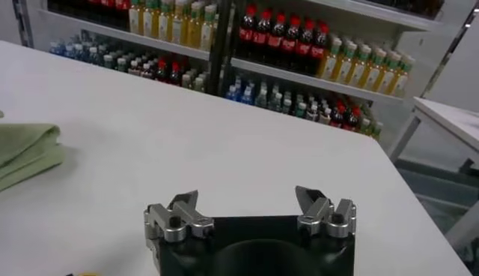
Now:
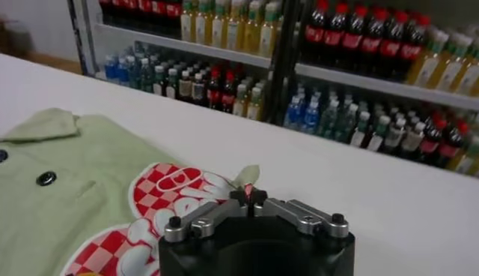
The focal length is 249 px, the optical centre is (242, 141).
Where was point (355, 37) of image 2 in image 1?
[276, 38]
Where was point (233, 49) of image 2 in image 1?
[178, 43]
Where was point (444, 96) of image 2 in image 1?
[343, 87]
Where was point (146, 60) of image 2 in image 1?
[94, 49]
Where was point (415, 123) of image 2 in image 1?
[325, 108]
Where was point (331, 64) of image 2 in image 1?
[260, 59]
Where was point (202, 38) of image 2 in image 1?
[149, 32]
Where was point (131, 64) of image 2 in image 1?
[78, 52]
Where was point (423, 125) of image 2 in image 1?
[330, 110]
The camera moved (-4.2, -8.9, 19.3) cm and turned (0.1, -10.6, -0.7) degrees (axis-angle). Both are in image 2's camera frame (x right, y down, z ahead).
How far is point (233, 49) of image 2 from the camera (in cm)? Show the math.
In image 1: (178, 43)
Lens distortion: small
With the camera's turn undone = (178, 43) rotated by (-0.1, 10.6, 0.7) degrees = (227, 46)
Disparity in x = 227 - 233 = -6 px, too small to triangulate
Depth ~ 108.2 cm
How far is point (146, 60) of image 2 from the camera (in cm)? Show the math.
In image 1: (94, 49)
Lens distortion: small
With the camera's turn undone = (94, 49) rotated by (-0.1, 10.6, 0.7) degrees = (152, 56)
Disparity in x = 152 - 146 = 6 px, too small to triangulate
Depth ~ 123.5 cm
